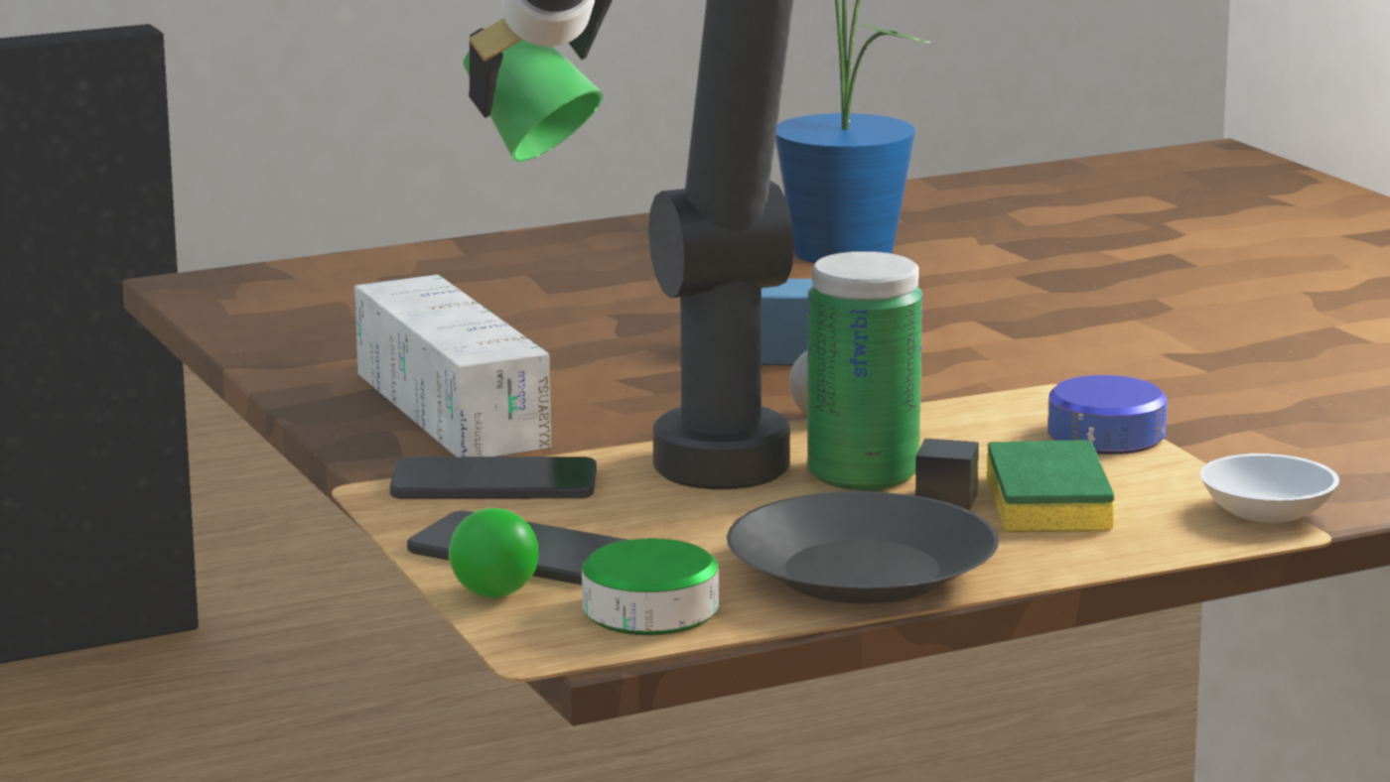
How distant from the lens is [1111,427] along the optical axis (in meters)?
2.278

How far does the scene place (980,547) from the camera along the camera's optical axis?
2.063 m

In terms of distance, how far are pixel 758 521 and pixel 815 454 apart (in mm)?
136

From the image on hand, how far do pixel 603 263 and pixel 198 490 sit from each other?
6.170 feet

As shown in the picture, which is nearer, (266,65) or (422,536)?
(422,536)

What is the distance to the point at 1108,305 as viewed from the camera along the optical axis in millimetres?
2651

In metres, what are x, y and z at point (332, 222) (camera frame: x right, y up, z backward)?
(-0.606, 0.281, -5.364)

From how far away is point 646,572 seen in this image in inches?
77.99

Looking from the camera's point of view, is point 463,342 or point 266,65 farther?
point 266,65

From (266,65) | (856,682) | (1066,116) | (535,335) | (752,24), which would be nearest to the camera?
(752,24)

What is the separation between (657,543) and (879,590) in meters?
0.145

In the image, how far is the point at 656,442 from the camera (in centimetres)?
224.3

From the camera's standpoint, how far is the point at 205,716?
12.433 feet

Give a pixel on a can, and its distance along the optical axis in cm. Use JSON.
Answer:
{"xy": [650, 586], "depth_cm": 196.3}

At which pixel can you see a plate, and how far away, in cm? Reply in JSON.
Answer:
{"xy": [862, 544], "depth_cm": 211.1}

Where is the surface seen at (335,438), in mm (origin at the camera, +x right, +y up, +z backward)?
(-263, -34, -2342)

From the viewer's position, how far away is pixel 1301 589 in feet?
10.495

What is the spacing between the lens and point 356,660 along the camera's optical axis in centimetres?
394.9

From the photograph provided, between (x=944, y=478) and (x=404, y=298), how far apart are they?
0.482m
